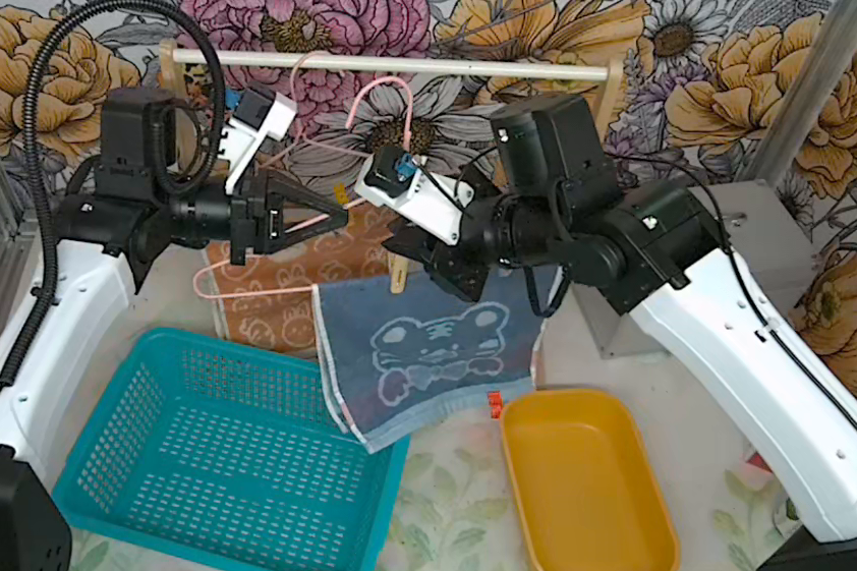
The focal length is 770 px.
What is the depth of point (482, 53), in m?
1.062
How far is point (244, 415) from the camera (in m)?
0.992
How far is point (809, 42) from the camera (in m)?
1.047
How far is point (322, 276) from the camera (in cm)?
99.0
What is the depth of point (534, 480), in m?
0.937
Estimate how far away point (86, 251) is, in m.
0.573
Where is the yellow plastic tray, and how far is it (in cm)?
(589, 497), 91.5 cm
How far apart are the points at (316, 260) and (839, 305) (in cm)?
71.7
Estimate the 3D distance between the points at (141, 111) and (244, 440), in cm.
49.6
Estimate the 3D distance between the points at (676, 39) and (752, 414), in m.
0.728
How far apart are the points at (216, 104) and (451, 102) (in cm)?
55.9
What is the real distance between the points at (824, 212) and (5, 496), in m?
1.093
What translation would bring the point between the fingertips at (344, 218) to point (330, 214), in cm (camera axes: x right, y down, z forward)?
-1.3, -0.3, -0.7
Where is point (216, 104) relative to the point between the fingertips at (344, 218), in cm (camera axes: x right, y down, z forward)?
-10.6, -8.9, -6.1
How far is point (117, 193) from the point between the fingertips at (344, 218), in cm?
19.7
